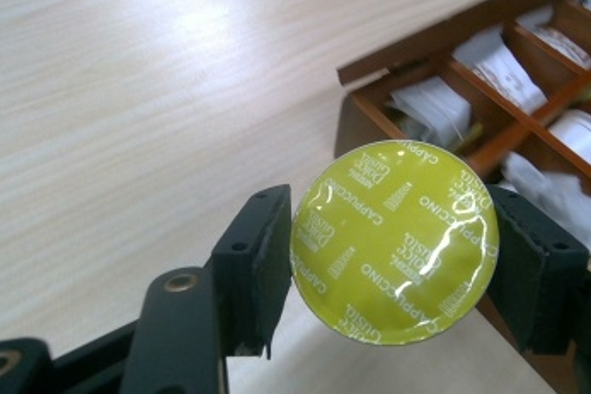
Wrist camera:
How wide does the hand have to open to take the Dolce Gusto cappuccino capsule at <394, 248>, in cm?
=> Around 5 centimeters
So how far away from us is the Dolce Gusto cappuccino capsule at <394, 248> in this picture, in cm?
=> Around 8 centimeters
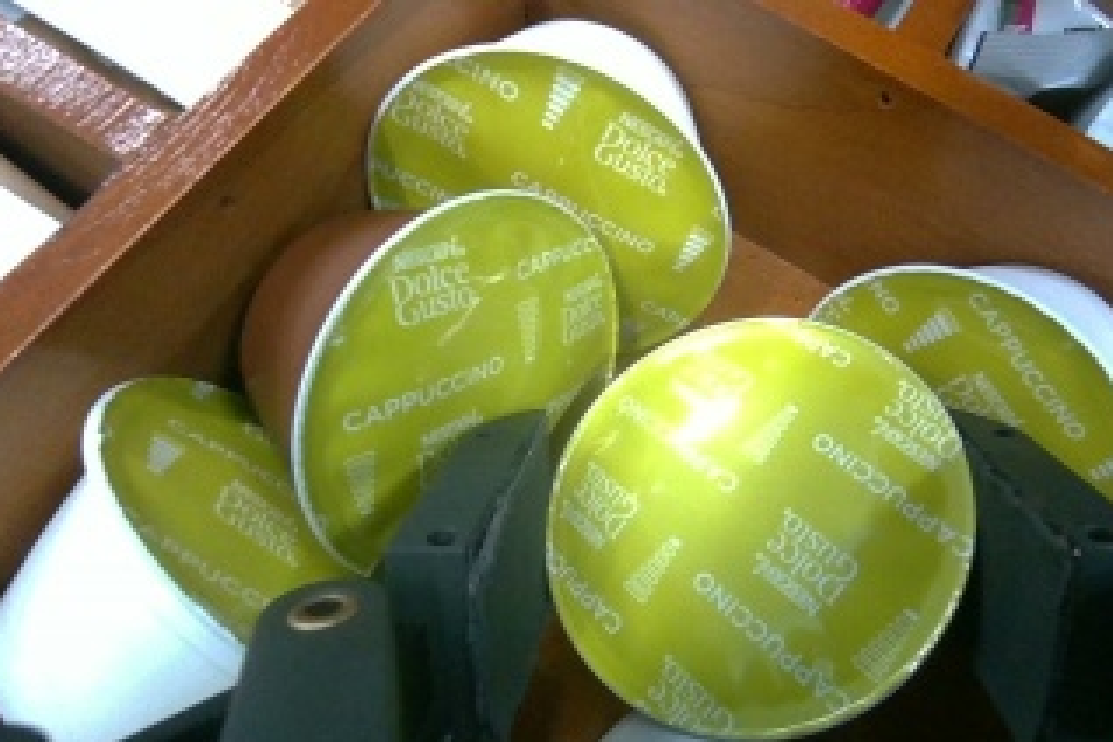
So how far away from us is the Dolce Gusto cappuccino capsule at <761, 533> in this picture, in cm?
=> Around 8 centimeters
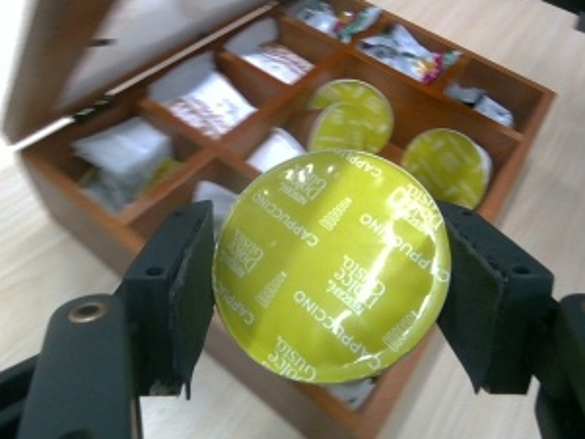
So how far away from us is the Dolce Gusto cappuccino capsule at <331, 269> in this picture, in cm?
=> Around 8 centimeters
